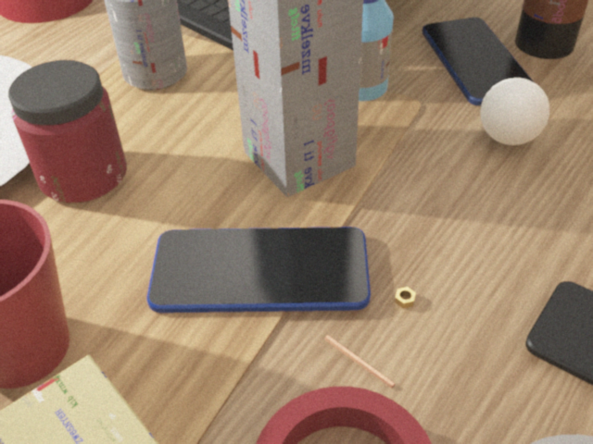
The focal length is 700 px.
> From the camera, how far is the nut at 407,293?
About 19.5 inches.
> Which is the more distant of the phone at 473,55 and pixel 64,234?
The phone at 473,55.
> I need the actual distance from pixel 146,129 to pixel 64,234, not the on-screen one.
About 5.4 inches.
